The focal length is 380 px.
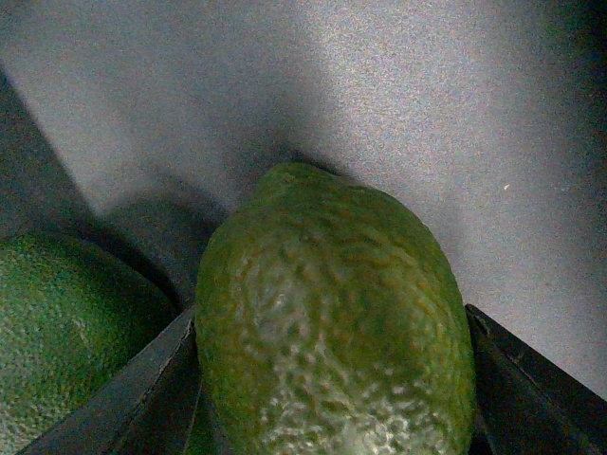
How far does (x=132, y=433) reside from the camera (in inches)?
2.39

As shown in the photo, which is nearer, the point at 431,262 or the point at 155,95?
the point at 431,262

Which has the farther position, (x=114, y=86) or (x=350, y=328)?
(x=114, y=86)

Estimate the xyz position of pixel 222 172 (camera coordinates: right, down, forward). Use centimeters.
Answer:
(-2.4, -1.8, 11.3)

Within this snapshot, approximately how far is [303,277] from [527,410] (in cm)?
5.1

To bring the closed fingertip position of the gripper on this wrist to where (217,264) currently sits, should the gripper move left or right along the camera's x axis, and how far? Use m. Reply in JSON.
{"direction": "left", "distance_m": 0.024}

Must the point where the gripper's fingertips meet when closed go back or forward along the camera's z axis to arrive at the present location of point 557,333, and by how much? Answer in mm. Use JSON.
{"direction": "forward", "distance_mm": 28}

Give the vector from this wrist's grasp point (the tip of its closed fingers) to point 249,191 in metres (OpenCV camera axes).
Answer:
(-0.024, -0.035, 0.014)

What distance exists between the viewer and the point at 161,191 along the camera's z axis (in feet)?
0.378

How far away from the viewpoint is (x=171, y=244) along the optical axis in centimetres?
12.2

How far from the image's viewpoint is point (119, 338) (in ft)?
0.316

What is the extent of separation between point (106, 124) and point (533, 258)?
13.6 cm

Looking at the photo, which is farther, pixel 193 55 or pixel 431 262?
pixel 193 55

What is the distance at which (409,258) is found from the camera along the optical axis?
6.6cm

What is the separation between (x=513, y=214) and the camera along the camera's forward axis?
11.5cm

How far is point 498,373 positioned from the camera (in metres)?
0.079

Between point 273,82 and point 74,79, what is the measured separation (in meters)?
0.056

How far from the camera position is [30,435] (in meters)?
0.086

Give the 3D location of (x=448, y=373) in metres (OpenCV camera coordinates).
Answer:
(0.026, 0.025, 0.066)

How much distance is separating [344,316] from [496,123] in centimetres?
8.1

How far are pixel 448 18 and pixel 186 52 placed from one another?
0.071 meters

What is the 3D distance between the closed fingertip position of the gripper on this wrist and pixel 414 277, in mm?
39

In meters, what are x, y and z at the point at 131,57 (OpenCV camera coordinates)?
(-0.047, -0.048, 0.103)

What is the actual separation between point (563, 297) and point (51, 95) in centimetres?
17.0

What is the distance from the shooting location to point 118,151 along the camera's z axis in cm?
11.0
